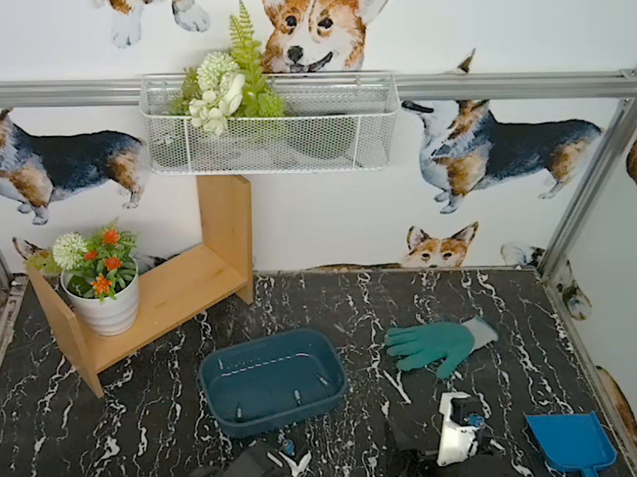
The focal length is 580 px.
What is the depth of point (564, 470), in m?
0.94
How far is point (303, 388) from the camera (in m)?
1.05
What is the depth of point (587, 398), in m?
1.04
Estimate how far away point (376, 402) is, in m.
1.04
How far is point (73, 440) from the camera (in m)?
1.00
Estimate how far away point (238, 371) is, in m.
1.08
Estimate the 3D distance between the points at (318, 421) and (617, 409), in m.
0.57
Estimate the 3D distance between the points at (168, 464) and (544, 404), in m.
0.68
